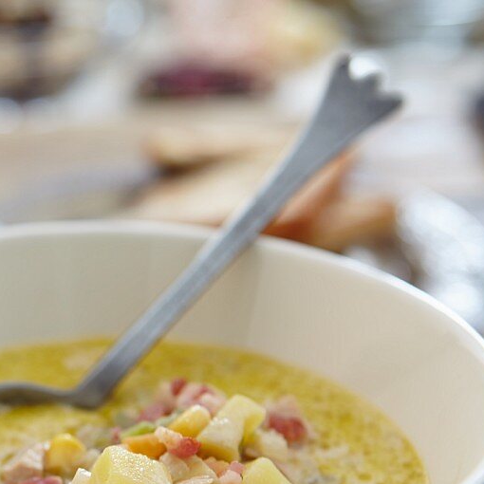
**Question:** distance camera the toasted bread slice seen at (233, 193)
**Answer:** around 55.9 centimeters

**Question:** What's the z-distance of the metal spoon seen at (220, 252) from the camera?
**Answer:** around 35.2 centimeters

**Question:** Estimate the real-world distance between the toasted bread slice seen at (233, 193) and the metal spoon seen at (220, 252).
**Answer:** around 21.1 centimeters

